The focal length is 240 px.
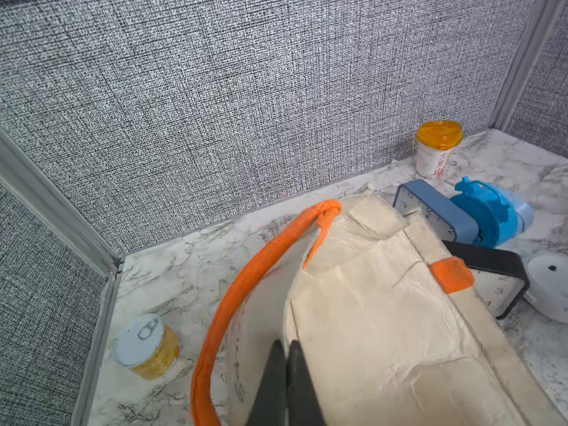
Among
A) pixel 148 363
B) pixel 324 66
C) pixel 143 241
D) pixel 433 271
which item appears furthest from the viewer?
pixel 143 241

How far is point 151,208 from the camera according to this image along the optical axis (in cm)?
56.3

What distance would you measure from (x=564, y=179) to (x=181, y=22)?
839 millimetres

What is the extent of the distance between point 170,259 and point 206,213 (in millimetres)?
138

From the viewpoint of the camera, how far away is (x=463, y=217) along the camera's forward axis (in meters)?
0.378

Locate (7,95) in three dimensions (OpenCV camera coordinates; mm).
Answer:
(-444, -176, 382)

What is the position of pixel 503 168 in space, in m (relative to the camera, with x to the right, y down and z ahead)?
(0.532, -0.102, 0.586)

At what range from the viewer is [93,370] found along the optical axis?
1.421 ft

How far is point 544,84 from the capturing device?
0.635m

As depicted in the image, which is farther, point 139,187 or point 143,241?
point 143,241

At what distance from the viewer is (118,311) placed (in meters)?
0.464

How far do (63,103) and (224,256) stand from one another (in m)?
0.382

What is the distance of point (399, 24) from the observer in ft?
1.713

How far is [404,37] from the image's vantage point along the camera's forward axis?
54.1 cm

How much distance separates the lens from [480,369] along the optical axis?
0.616ft

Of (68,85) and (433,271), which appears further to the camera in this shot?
(68,85)

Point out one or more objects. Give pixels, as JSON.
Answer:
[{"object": "orange handle", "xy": [246, 288]}]

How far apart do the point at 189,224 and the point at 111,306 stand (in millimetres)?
231
